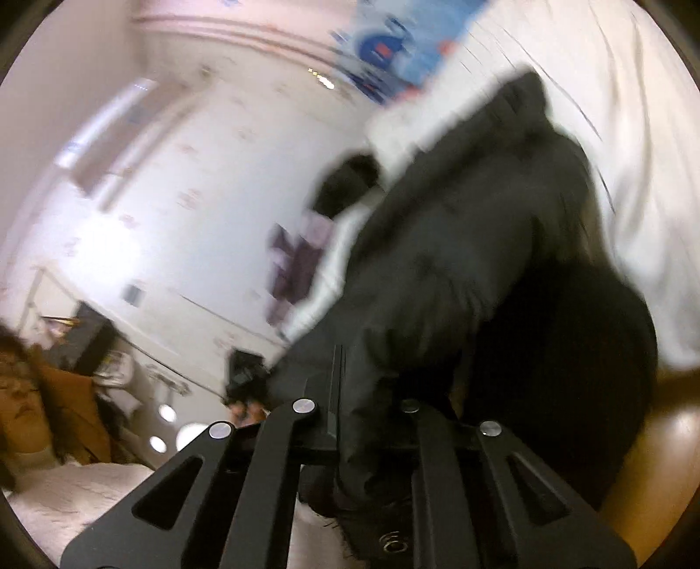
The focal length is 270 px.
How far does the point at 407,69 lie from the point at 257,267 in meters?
1.16

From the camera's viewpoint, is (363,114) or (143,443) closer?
(143,443)

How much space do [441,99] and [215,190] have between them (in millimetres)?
1111

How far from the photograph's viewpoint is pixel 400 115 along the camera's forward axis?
108.2cm

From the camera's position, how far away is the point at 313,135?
149.4cm

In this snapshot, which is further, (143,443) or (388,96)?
(388,96)

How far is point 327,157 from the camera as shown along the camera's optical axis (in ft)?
4.94

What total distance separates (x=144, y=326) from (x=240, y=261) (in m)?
0.54

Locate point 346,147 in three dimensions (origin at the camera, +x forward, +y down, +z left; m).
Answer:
(1.582, -0.892, 0.011)

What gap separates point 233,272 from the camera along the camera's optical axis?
3.671 feet

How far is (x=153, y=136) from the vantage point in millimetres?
1127

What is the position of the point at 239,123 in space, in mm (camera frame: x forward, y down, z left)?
(1332, -987, 657)

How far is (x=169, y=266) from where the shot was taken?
1.02 metres

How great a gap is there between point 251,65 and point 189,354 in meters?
1.72

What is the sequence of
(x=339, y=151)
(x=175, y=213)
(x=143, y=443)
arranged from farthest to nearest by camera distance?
(x=339, y=151) > (x=175, y=213) > (x=143, y=443)

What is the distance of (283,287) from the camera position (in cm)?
88.8

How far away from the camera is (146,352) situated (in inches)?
35.48
